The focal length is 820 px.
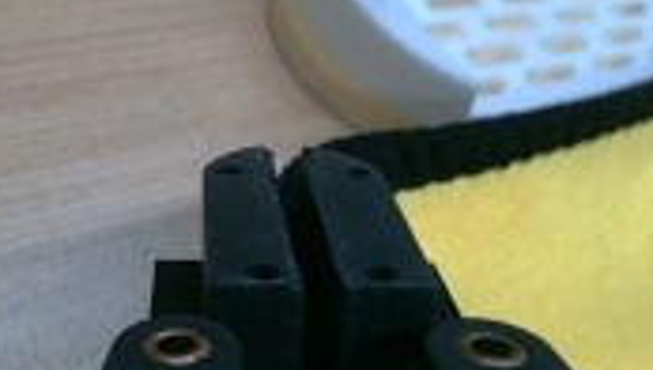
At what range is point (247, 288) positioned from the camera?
77 millimetres

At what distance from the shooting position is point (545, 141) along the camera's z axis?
7.79 inches

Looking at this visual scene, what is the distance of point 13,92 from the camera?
0.14 metres

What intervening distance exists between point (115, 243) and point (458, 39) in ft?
0.36

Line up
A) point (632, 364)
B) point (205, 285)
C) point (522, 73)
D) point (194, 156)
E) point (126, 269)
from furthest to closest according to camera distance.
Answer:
1. point (522, 73)
2. point (632, 364)
3. point (194, 156)
4. point (126, 269)
5. point (205, 285)

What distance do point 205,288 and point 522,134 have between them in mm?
130

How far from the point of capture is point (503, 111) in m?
0.20

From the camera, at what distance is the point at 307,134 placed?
0.586 feet

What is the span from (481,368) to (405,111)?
0.11 meters

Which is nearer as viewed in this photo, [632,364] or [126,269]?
[126,269]

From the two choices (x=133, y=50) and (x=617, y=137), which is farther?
(x=617, y=137)

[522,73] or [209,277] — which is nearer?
[209,277]

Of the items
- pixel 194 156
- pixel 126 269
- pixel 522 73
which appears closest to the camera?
pixel 126 269

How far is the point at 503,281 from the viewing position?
0.17m

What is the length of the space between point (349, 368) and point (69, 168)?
0.08 meters

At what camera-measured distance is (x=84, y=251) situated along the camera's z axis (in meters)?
0.13

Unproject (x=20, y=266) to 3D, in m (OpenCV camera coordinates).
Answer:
(-0.049, 0.013, 0.125)

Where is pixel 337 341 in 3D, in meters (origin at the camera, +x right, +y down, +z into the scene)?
(0.001, 0.015, 0.079)

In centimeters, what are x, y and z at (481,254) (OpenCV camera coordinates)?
(3.1, 1.4, 17.3)

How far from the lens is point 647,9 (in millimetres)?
274

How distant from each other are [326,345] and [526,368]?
0.02 m

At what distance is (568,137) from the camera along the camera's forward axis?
204mm

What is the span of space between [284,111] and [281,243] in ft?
0.32
